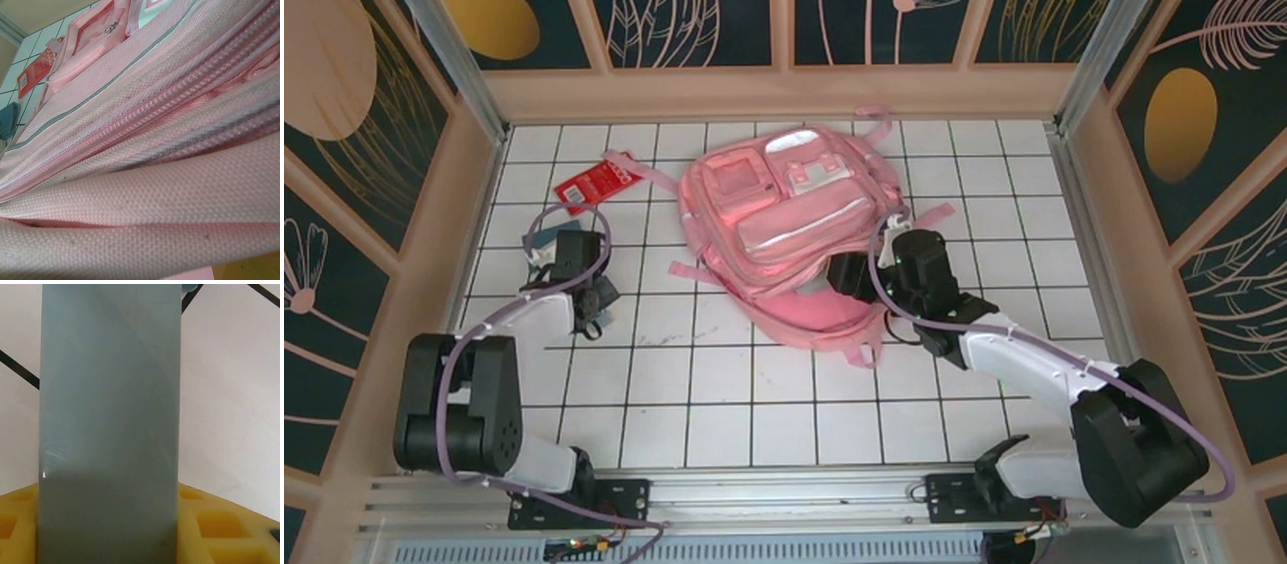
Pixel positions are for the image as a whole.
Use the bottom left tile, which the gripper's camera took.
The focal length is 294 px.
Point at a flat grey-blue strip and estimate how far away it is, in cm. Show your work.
Location: (109, 396)
Endpoints: (40, 387), (179, 389)
Apparent size = sqrt((179 - 40)^2 + (389 - 387)^2) = 139 px
Actual size ≈ 3.1 cm
Distance from the camera = focal length * actual size / apparent size = 294 * 3.1 / 139 = 6.6 cm
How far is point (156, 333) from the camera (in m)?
0.07
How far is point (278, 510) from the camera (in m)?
0.13
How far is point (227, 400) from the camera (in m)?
0.13
